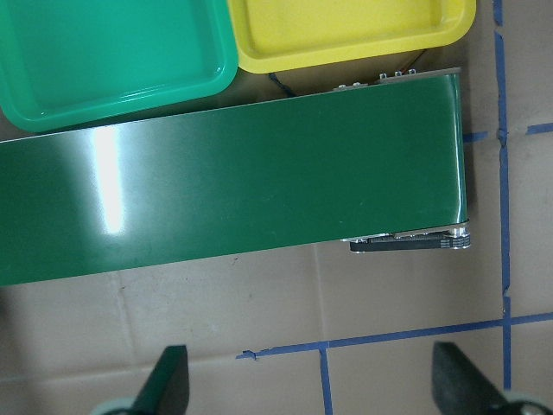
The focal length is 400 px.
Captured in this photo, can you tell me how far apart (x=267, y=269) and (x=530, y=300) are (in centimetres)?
33.8

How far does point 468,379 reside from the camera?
4.67 inches

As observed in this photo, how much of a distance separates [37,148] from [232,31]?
22.7 centimetres

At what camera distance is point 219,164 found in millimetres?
398

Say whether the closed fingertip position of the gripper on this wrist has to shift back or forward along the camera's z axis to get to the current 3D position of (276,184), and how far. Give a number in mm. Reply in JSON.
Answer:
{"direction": "forward", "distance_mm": 243}

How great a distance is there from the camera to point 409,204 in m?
0.407

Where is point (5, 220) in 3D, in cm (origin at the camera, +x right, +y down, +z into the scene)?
(-28.3, 1.6, 40.7)

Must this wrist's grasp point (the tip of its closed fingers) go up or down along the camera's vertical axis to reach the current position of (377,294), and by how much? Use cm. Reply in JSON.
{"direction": "down", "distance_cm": 5.3}

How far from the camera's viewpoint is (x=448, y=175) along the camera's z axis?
1.316 feet

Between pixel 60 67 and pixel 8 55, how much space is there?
51 millimetres

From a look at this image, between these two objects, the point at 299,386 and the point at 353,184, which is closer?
the point at 353,184

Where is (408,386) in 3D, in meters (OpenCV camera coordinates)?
(0.168, 0.241, 0.529)

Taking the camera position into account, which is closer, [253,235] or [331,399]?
[253,235]

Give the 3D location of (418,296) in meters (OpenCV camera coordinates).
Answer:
(0.173, 0.117, 0.505)

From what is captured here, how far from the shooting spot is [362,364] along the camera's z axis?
0.522 m

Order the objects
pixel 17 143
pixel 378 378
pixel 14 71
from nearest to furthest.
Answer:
pixel 17 143
pixel 14 71
pixel 378 378

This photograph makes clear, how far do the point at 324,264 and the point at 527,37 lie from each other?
34.8 cm

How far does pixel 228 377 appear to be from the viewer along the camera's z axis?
52.5cm

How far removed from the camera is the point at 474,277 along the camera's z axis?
0.500m

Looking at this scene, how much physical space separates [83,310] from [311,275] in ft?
0.959

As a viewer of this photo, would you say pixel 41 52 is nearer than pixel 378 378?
Yes

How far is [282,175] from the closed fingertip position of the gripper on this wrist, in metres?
0.257

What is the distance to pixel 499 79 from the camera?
0.454m

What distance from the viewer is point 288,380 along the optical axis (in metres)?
0.527

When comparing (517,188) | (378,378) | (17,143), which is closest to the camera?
(17,143)

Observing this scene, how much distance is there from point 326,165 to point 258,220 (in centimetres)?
8.8

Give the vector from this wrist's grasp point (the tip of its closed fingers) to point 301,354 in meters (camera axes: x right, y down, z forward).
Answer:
(0.014, 0.135, 0.360)
